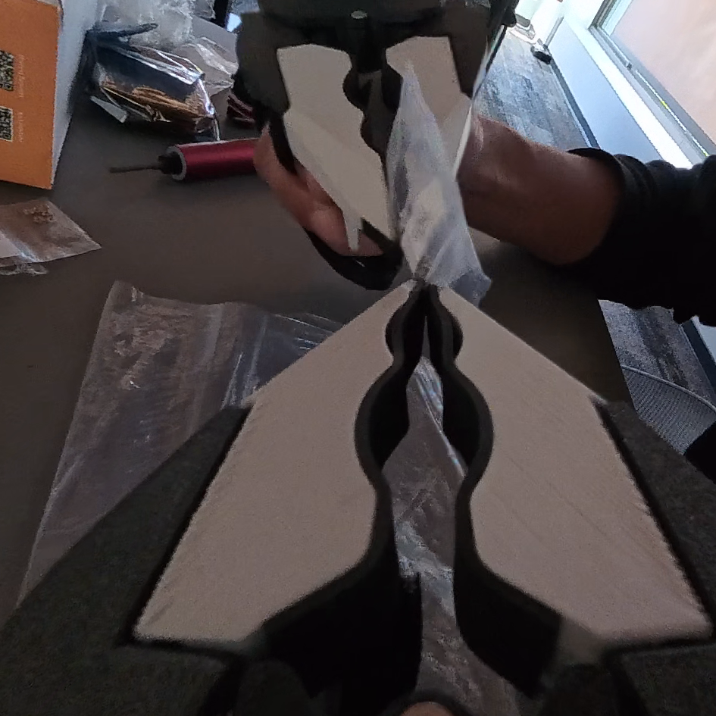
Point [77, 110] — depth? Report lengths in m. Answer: 0.378
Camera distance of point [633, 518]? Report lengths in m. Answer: 0.073
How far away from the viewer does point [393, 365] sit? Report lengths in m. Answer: 0.104
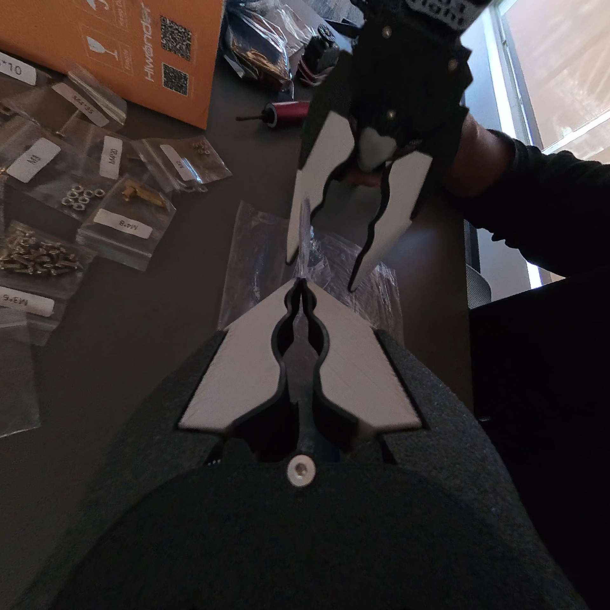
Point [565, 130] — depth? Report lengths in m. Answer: 1.732
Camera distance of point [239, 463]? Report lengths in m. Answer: 0.053
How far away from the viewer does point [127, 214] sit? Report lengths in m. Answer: 0.167
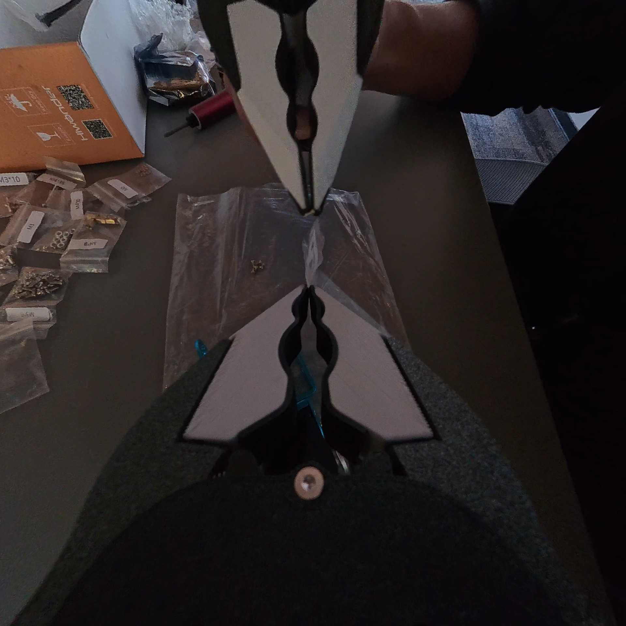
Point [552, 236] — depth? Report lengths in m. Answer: 0.233
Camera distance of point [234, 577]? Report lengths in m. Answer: 0.040
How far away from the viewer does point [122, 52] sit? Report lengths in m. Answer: 0.265
